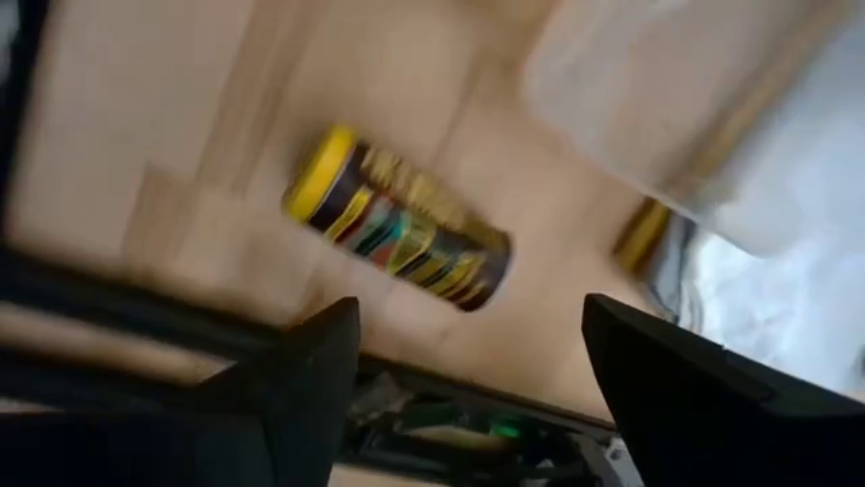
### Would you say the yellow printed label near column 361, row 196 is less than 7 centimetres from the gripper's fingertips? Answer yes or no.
No.

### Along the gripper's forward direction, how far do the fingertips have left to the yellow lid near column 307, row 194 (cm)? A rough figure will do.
8 centimetres.

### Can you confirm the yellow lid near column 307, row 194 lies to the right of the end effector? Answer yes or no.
No.

